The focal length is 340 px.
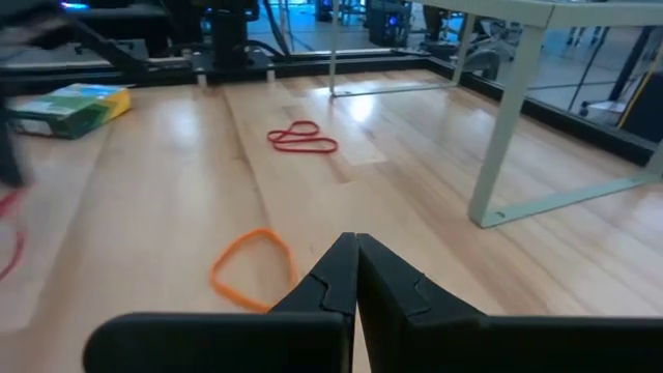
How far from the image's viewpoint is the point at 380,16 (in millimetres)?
3339

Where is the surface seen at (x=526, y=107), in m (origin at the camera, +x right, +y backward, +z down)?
(0.276, -0.464, -0.114)

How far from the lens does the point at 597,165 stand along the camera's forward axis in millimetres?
351

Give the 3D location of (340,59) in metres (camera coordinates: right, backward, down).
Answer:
(0.021, -0.610, -0.236)

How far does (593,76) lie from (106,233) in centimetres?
468.7

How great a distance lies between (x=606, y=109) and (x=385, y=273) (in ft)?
11.611

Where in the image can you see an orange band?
[249,271]

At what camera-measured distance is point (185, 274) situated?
20.8cm

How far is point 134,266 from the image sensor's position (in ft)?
0.692

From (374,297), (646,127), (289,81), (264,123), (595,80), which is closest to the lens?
(374,297)

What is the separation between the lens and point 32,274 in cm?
20.3

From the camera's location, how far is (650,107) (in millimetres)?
1849

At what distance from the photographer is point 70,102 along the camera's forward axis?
366 mm

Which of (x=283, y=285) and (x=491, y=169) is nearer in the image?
(x=283, y=285)

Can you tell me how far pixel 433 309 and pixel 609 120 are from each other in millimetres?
3246

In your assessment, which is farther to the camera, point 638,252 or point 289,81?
point 289,81

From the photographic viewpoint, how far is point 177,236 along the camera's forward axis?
0.771 feet

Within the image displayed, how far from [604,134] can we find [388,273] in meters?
0.437
